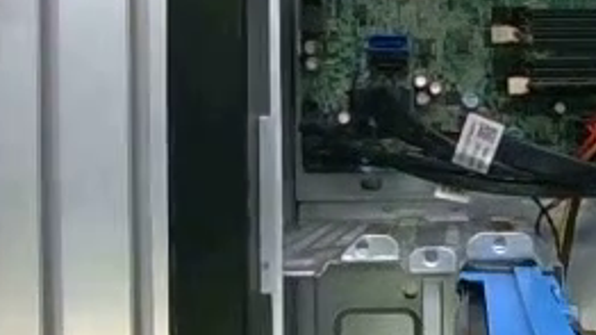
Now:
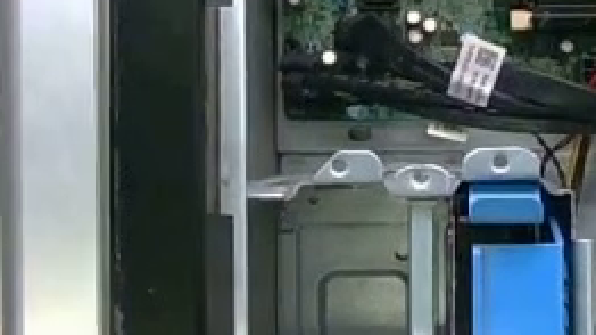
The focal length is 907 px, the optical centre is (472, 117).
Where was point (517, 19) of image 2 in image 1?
[514, 85]
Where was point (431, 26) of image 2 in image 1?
[436, 89]
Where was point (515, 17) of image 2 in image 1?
[512, 83]
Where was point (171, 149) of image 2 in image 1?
[220, 240]
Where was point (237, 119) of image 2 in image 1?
[275, 211]
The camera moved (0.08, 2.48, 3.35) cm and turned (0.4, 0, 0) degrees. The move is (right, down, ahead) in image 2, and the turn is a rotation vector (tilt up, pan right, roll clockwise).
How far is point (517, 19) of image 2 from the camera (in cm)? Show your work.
In image 1: (514, 85)
Lens distortion: small
Without the rotation = (514, 85) rotated by (-0.4, 0, 0) degrees = (514, 91)
Parallax in y = 91 − 19 = 72 px
Pixels from centre = 91 − 117 = -26 px
Depth = (focal length × move down − pixels from centre × move ahead) / parallax = (907 × 2.48 − (-26) × 3.35) / 72 = (2249.36 − (-87.1)) / 72 = 2336.46 / 72 = 32.5 cm
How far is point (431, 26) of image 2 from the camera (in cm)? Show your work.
In image 1: (436, 89)
Lens distortion: small
Without the rotation = (436, 89) rotated by (-0.4, 0, 0) degrees = (436, 95)
Parallax in y = 95 − 26 = 69 px
Pixels from centre = 95 − 117 = -22 px
Depth = (focal length × move down − pixels from centre × move ahead) / parallax = (907 × 2.48 − (-22) × 3.35) / 69 = (2249.36 − (-73.7)) / 69 = 2323.06 / 69 = 33.7 cm
